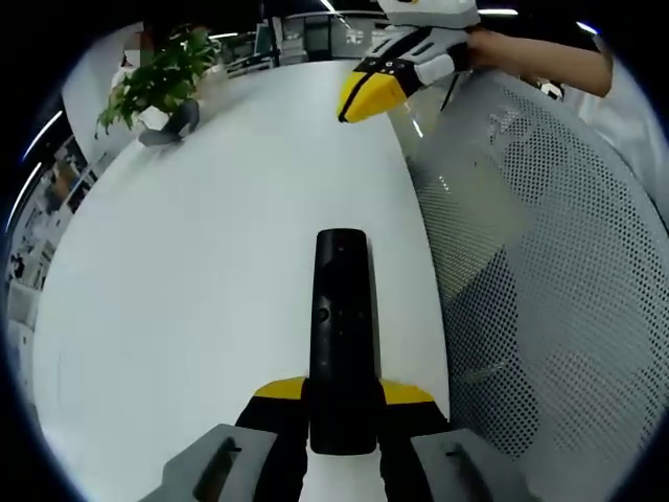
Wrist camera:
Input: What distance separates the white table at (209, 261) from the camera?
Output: About 17.2 cm from the camera.
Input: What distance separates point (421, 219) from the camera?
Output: About 18.6 cm from the camera.
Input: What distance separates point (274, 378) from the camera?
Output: About 12.7 cm from the camera.
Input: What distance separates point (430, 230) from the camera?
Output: About 18.7 cm from the camera.
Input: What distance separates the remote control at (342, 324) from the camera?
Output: About 11.7 cm from the camera.
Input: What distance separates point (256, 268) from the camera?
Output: About 16.8 cm from the camera.
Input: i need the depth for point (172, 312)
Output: That's 14.8 cm.
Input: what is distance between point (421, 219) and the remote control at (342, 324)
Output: approx 12.3 cm
